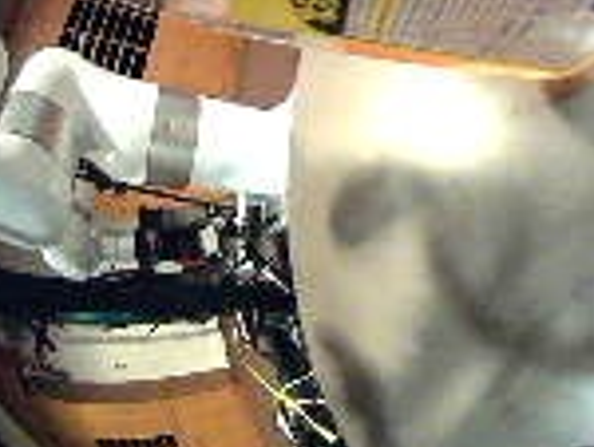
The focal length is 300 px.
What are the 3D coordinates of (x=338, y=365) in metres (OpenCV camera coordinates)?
(0.020, 0.094, 0.199)

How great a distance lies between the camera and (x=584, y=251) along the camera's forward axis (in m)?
0.067

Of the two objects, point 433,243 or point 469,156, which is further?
point 433,243

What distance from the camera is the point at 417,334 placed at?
13.6cm

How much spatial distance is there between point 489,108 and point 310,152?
0.432ft

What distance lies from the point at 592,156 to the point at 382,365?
15.0cm

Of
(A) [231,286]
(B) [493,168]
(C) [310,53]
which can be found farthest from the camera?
(A) [231,286]

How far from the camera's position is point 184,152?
0.293 m

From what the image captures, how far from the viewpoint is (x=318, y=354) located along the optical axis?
8.59 inches

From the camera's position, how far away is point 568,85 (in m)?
0.063

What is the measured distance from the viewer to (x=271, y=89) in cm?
213.8

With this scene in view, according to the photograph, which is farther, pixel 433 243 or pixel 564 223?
pixel 433 243

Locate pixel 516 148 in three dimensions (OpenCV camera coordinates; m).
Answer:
(0.077, -0.025, 0.084)

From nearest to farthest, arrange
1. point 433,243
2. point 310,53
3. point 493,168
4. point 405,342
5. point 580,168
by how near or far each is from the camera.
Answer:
point 580,168, point 493,168, point 433,243, point 405,342, point 310,53

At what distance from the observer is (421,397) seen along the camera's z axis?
14.0 cm

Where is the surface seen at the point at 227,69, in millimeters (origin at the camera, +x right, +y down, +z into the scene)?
(-729, -1313, 2632)

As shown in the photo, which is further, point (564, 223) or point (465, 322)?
point (465, 322)

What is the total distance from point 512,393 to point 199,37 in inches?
124.95

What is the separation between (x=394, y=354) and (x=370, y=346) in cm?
1.8

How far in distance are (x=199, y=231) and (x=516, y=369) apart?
1.619ft

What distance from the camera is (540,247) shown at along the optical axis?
8.1 cm

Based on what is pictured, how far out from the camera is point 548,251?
78 mm

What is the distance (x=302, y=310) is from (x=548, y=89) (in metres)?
0.210
